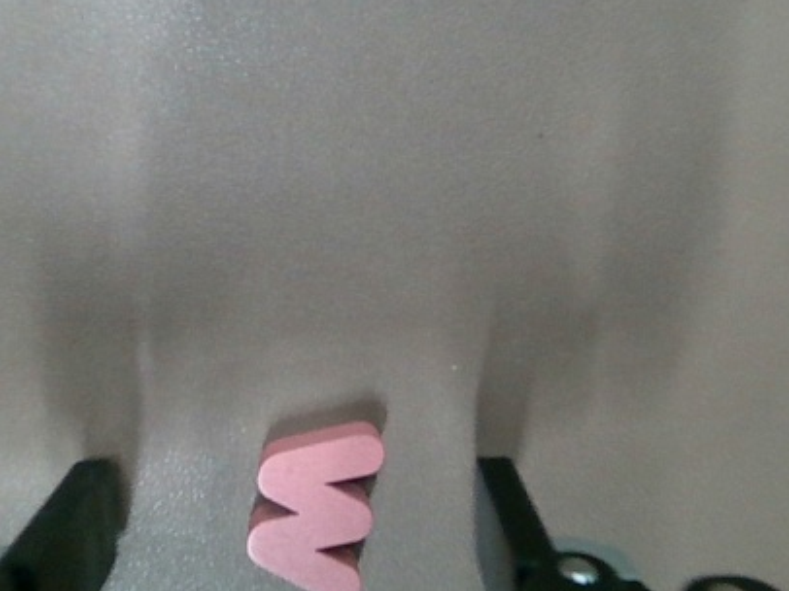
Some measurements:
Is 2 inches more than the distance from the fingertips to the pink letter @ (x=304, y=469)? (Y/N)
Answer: Y
